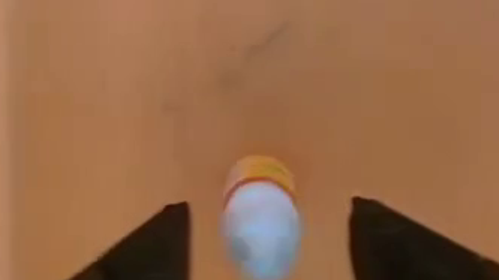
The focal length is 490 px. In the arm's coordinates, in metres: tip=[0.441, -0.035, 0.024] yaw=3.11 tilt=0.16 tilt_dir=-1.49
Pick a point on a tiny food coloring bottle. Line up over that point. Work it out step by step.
Tiny food coloring bottle: pixel (259, 231)
Where the gripper would land: (266, 212)
Offset right in the picture ≈ -0.002 m
Offset up in the picture ≈ 0.000 m
Picture right, in the arm's axes = (cos(yaw), sin(yaw)) = (cos(3.11), sin(3.11)) = (-1.000, 0.032)
Picture up, in the arm's axes = (-sin(yaw), cos(yaw)) = (-0.032, -1.000)
Move = offset right × picture right + offset up × picture up = -0.002 × (-1.000, 0.032) + 0.000 × (-0.032, -1.000) = (0.002, 0.000) m
Goal = tip + move = (0.441, -0.035) + (0.002, 0.000) = (0.443, -0.035) m
Distance to move = √(0.002² + 0.000²) = 0.002 m
Lined up before moving (within 0.02 m)? 0.002 < 0.02, so yes
